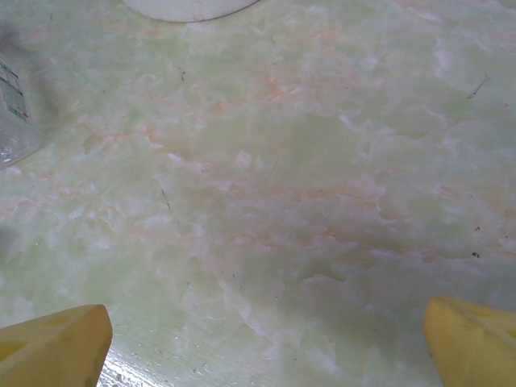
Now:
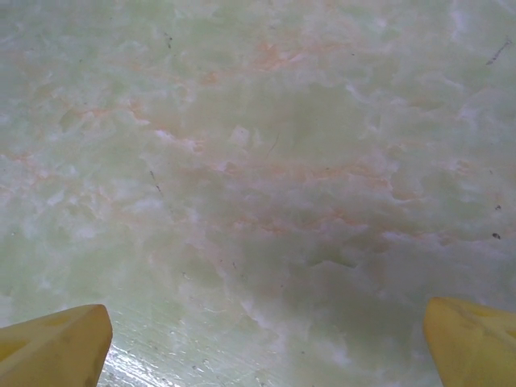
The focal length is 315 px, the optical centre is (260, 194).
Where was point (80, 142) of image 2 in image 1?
[100, 163]
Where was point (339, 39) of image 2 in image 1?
[334, 74]
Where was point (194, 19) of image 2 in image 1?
[205, 56]
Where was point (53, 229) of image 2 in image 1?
[73, 240]
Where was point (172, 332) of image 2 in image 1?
[176, 337]
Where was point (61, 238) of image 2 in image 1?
[79, 248]
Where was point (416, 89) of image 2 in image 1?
[403, 120]
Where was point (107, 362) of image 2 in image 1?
[115, 363]
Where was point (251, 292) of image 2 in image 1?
[249, 302]
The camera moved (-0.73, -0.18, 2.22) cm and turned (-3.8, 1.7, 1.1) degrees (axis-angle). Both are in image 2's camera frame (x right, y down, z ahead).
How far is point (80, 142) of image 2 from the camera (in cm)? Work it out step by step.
In image 1: (100, 163)
Lens distortion: small
Without the rotation = (100, 163) rotated by (3.8, -1.7, -1.1) degrees = (86, 144)
Parallax in x = 86 − 80 = 6 px, too small to triangulate
Depth ≈ 24.3 cm
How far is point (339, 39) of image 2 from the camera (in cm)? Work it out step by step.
In image 1: (334, 74)
Lens distortion: small
Without the rotation = (334, 74) rotated by (3.8, -1.7, -1.1) degrees = (324, 49)
Parallax in x = 324 − 339 = -15 px
Pixels from centre = 324 − 260 = 64 px
Depth = (focal length × move right − pixels from centre × move ahead) ÷ parallax = (315 × (-0.73) − 64 × 2.22) ÷ (-15) = (-229.95 − 142.08) ÷ (-15) = -372.03 ÷ (-15) = 24.8 cm
